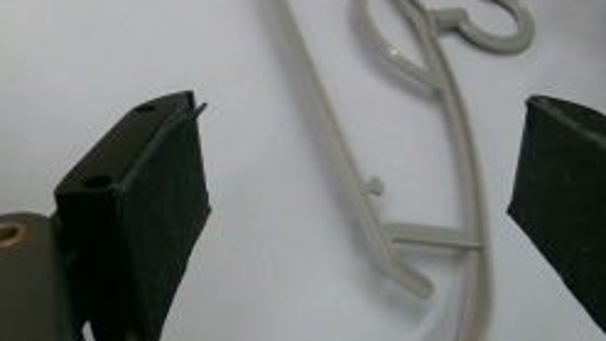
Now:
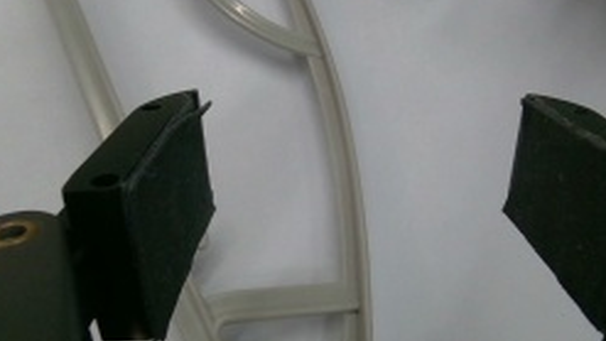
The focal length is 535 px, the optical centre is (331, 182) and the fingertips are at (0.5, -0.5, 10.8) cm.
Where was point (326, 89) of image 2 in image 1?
[456, 112]
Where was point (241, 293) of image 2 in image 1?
[403, 224]
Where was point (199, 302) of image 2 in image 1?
[380, 225]
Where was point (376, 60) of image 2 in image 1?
[489, 100]
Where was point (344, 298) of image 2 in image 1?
[470, 238]
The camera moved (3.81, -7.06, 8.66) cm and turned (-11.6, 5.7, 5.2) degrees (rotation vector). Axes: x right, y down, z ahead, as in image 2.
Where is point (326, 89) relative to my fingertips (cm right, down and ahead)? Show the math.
Match in image 1: (456, 112)
Lens distortion: small
Corrected for the turn = (456, 112) rotated by (11.6, -5.7, -5.2) degrees = (394, -10)
Disparity in y = -10 - 89 = -99 px
Pixels from centre = -10 - 182 = -192 px
Depth = (focal length × move down - pixels from centre × move ahead) / disparity = (535 × (-7.06) - (-192) × 8.66) / (-99) = (-3777.1 - (-1662.72)) / (-99) = -2114.38 / (-99) = 21.4 cm
Right of the camera = (x - centre x) × depth / focal length = (326 - 331) × 21.4 / 535 = -0.2 cm
Down from the camera = (y - centre y) × depth / focal length = (89 - 182) × 21.4 / 535 = -3.7 cm
Offset = (right, down, depth) - fingertips = (-0.2, -3.7, 21.4) - (0.5, -0.5, 10.8) = (-0.7, -3.2, 10.6) cm
Would the fingertips close on that exact spot? no
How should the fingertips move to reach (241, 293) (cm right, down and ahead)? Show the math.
Match in image 1: (403, 224)
Lens distortion: small
Corrected for the turn = (403, 224) rotated by (11.6, -5.7, -5.2) degrees = (348, 111)
Disparity in y = 111 - 293 = -182 px
Pixels from centre = 111 - 182 = -71 px
Depth = (focal length × move down - pixels from centre × move ahead) / disparity = (535 × (-7.06) - (-71) × 8.66) / (-182) = (-3777.1 - (-614.86)) / (-182) = -3162.24 / (-182) = 17.4 cm
Right of the camera = (x - centre x) × depth / focal length = (241 - 331) × 17.4 / 535 = -2.9 cm
Down from the camera = (y - centre y) × depth / focal length = (293 - 182) × 17.4 / 535 = 3.6 cm
Offset = (right, down, depth) - fingertips = (-2.9, 3.6, 17.4) - (0.5, -0.5, 10.8) = (-3.4, 4.1, 6.6) cm
Would the fingertips close on that exact spot? no
